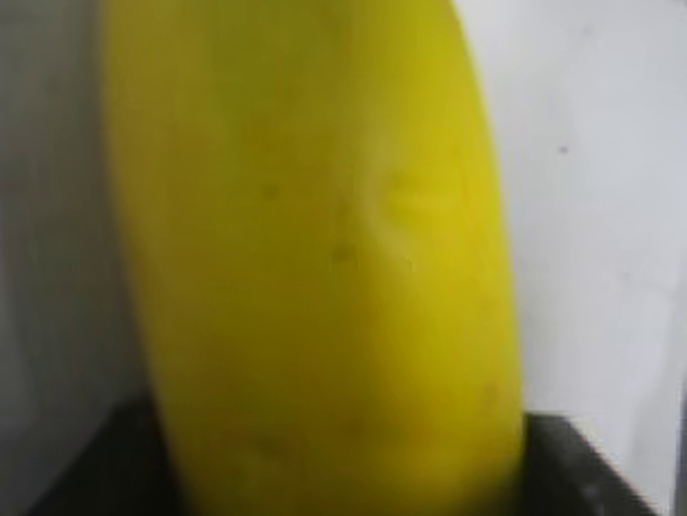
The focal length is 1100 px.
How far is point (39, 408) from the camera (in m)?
0.11
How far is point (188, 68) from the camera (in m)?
0.09
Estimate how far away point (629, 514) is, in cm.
9.4
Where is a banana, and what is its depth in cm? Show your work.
Location: (302, 163)
Endpoints: (127, 263), (503, 238)
Span in pixels = sqrt((503 - 127)^2 + (263 - 238)^2) = 377 px
Physical span ≈ 3.2 cm
Depth = focal length * physical span / span in pixels = 1100 * 3.2 / 377 = 9.3 cm
